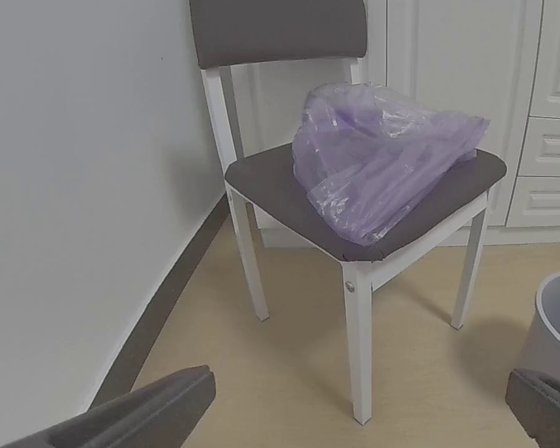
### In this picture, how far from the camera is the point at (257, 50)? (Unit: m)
Roughly 0.542 metres from the viewpoint.

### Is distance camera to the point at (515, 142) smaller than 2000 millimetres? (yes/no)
yes

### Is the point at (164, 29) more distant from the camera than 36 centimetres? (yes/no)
yes

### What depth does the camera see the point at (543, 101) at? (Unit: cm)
The point at (543, 101) sits about 64.0 centimetres away.

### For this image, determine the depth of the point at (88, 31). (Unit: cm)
I'd say 59.0 centimetres.

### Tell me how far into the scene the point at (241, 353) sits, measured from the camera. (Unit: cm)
Depth: 75.4 centimetres.

